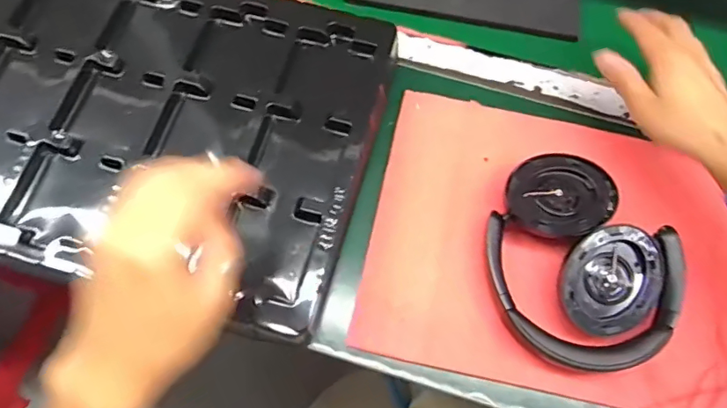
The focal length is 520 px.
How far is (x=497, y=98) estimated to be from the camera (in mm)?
536

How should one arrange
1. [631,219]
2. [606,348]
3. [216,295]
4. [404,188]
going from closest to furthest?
[216,295]
[606,348]
[404,188]
[631,219]

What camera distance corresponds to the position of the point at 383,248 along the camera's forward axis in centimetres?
45.5

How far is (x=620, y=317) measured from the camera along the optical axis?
0.417 meters

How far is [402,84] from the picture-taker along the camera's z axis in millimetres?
531

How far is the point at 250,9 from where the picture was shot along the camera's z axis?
1.650 feet

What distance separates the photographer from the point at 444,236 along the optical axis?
46.6 centimetres

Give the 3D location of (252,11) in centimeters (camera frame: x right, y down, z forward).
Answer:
(-10.8, -18.6, 50.4)

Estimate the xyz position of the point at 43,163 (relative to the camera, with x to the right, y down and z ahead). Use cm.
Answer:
(-27.7, -3.5, 45.1)

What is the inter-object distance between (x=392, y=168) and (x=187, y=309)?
256mm

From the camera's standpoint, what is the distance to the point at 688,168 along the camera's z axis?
1.515ft

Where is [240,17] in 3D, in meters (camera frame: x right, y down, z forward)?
(-0.119, -0.181, 0.505)

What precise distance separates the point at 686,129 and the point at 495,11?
25.4 cm

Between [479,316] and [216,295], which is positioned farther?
[479,316]

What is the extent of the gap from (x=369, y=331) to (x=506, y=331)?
114 mm

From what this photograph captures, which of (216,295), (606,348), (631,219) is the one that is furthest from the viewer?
(631,219)

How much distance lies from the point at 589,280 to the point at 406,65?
275 mm

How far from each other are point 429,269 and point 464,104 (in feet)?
0.570

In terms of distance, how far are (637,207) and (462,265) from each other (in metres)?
0.211

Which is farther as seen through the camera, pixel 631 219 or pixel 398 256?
pixel 631 219

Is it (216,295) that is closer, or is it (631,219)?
(216,295)

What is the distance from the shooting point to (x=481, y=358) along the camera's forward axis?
0.427 meters

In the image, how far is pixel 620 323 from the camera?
416mm
